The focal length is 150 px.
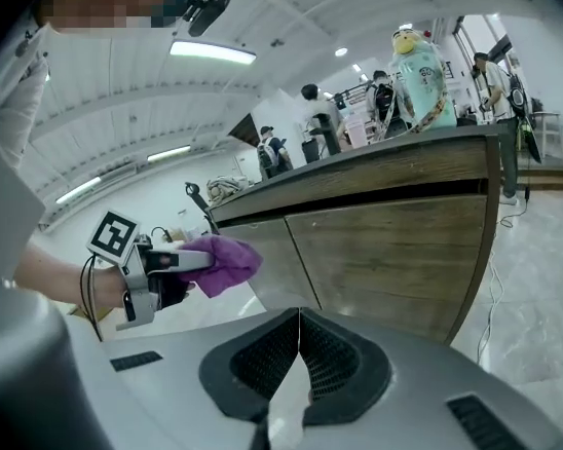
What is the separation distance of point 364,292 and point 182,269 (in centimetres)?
36.5

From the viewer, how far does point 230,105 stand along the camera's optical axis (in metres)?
3.218

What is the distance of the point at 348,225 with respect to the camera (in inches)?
10.42

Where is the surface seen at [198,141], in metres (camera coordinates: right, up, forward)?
(-2.518, 2.510, 4.199)

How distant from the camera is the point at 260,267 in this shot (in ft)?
1.828

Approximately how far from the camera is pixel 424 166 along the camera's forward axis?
0.481ft

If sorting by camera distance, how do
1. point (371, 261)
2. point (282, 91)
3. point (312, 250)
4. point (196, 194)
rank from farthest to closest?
1. point (282, 91)
2. point (196, 194)
3. point (312, 250)
4. point (371, 261)

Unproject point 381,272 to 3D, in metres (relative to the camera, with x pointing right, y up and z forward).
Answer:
(0.195, -0.093, 0.259)

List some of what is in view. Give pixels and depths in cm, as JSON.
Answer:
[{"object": "cabinet doors", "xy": [379, 248], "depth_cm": 24.2}, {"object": "cloth", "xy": [226, 261], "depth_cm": 26.2}]

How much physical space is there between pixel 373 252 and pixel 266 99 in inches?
159.52

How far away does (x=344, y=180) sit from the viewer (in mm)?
230

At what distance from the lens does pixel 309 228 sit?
32.9cm

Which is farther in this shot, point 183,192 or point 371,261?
point 183,192

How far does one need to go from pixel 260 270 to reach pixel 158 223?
4.983 m

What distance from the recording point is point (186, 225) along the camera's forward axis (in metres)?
4.629

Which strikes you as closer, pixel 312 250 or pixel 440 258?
pixel 440 258

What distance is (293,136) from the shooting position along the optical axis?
3.130 m

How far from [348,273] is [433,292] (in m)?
0.179
